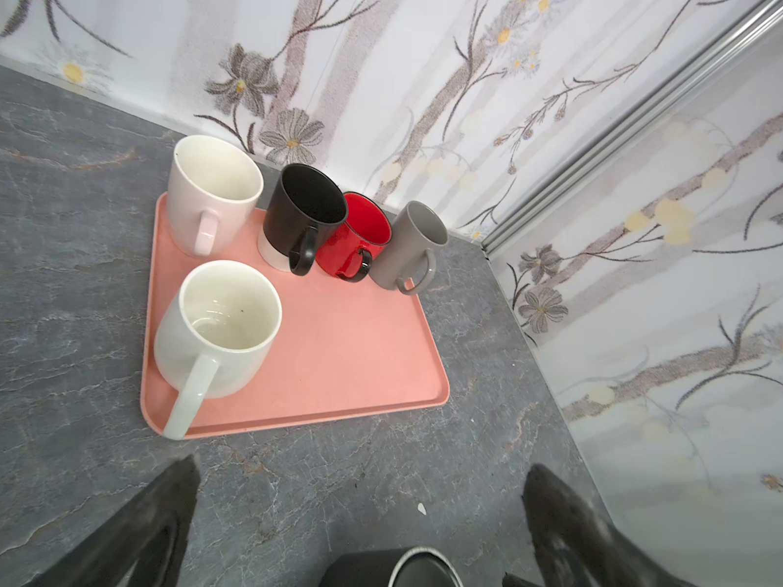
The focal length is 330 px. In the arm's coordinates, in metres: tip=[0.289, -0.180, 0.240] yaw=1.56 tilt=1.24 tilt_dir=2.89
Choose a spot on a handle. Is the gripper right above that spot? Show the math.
Handle: at (190, 398)
Where the gripper would land: (179, 548)
Error right in the image ≈ -0.031 m, ignoring height (the point only appears right of the landing spot because of the viewpoint)
Error up in the image ≈ 0.074 m
Image right, in the arm's axes = (cos(yaw), sin(yaw)) = (cos(1.56), sin(1.56)) = (0.011, 1.000)
Image up, in the arm's axes = (-sin(yaw), cos(yaw)) = (-1.000, 0.011)
Move = error right × image right + error up × image up = -0.031 × (0.011, 1.000) + 0.074 × (-1.000, 0.011) = (-0.074, -0.030) m
New position = tip + move = (0.289, -0.180) + (-0.074, -0.030) = (0.215, -0.210) m
Distance to move = √((-0.074)² + (-0.030)²) = 0.080 m
Lined up (within 0.02 m)? 0.080 ≥ 0.02, so no
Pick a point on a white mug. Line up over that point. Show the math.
White mug: at (217, 182)
Where the gripper would land: (179, 548)
Error right in the image ≈ -0.070 m, ignoring height (the point only appears right of the landing spot because of the viewpoint)
Error up in the image ≈ 0.286 m
Image right, in the arm's axes = (cos(yaw), sin(yaw)) = (cos(1.56), sin(1.56)) = (0.011, 1.000)
Image up, in the arm's axes = (-sin(yaw), cos(yaw)) = (-1.000, 0.011)
Move = error right × image right + error up × image up = -0.070 × (0.011, 1.000) + 0.286 × (-1.000, 0.011) = (-0.287, -0.067) m
New position = tip + move = (0.289, -0.180) + (-0.287, -0.067) = (0.002, -0.247) m
Distance to move = √((-0.287)² + (-0.067)²) = 0.295 m
Already lined up (within 0.02 m)? 0.295 ≥ 0.02, so no
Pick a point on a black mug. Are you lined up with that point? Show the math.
Black mug: at (324, 206)
Where the gripper would land: (179, 548)
Error right in the image ≈ 0.052 m
Error up in the image ≈ 0.327 m
Image right, in the arm's axes = (cos(yaw), sin(yaw)) = (cos(1.56), sin(1.56)) = (0.011, 1.000)
Image up, in the arm's axes = (-sin(yaw), cos(yaw)) = (-1.000, 0.011)
Move = error right × image right + error up × image up = 0.052 × (0.011, 1.000) + 0.327 × (-1.000, 0.011) = (-0.326, 0.056) m
New position = tip + move = (0.289, -0.180) + (-0.326, 0.056) = (-0.037, -0.124) m
Distance to move = √((-0.326)² + 0.056²) = 0.331 m
Lined up (within 0.02 m)? 0.331 ≥ 0.02, so no
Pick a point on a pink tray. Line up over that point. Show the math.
Pink tray: at (354, 359)
Where the gripper would land: (179, 548)
Error right in the image ≈ 0.148 m
Error up in the image ≈ 0.186 m
Image right, in the arm's axes = (cos(yaw), sin(yaw)) = (cos(1.56), sin(1.56)) = (0.011, 1.000)
Image up, in the arm's axes = (-sin(yaw), cos(yaw)) = (-1.000, 0.011)
Move = error right × image right + error up × image up = 0.148 × (0.011, 1.000) + 0.186 × (-1.000, 0.011) = (-0.184, 0.150) m
New position = tip + move = (0.289, -0.180) + (-0.184, 0.150) = (0.105, -0.030) m
Distance to move = √((-0.184)² + 0.150²) = 0.237 m
Already lined up (within 0.02 m)? 0.237 ≥ 0.02, so no
